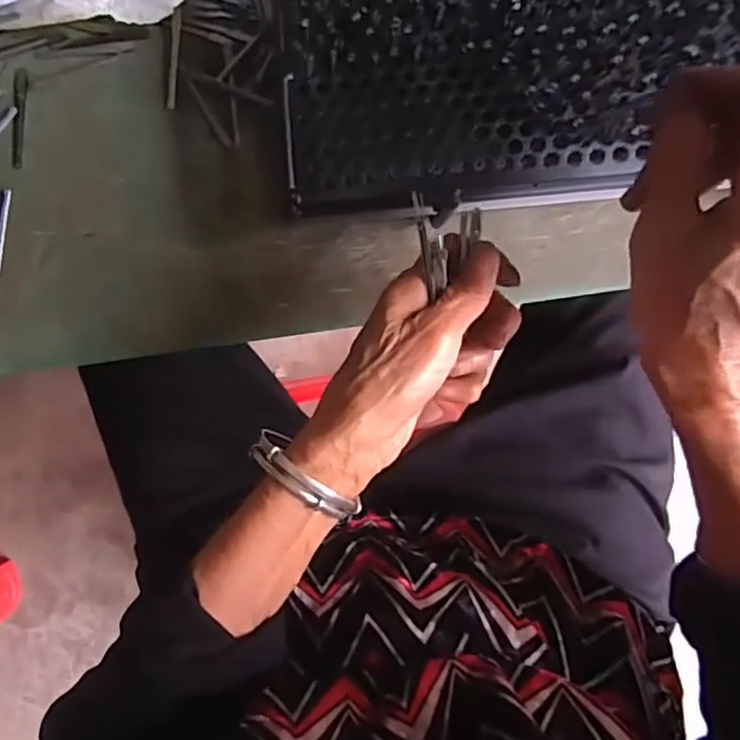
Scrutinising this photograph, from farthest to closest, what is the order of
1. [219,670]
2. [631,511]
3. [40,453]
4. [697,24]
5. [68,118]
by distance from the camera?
1. [40,453]
2. [631,511]
3. [68,118]
4. [697,24]
5. [219,670]

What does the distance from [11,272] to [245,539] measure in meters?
0.27

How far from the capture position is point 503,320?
339 millimetres

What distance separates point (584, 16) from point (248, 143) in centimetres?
20.4

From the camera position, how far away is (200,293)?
1.351ft

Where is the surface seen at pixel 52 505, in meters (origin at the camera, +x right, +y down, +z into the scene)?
(-0.586, 0.251, 1.029)

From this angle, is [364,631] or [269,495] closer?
[269,495]

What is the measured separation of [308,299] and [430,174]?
0.396 feet

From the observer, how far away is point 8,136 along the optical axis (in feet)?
1.30

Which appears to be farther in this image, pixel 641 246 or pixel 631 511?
pixel 631 511

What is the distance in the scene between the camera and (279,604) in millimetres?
325

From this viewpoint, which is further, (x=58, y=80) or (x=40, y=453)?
(x=40, y=453)

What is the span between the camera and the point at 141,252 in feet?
1.33

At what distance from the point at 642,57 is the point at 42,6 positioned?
36.1cm

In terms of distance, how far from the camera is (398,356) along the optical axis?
29.7 cm

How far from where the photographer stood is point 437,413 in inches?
21.83

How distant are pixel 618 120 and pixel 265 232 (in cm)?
21.3

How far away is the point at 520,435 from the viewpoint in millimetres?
492

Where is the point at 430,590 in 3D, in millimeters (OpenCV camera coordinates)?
(31, 131, 372)

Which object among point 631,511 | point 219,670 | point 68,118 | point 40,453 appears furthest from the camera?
point 40,453

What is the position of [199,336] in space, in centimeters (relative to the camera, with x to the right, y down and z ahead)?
(-12.3, -2.2, 41.5)

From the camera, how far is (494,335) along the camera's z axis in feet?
1.11

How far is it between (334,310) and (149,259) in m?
0.13
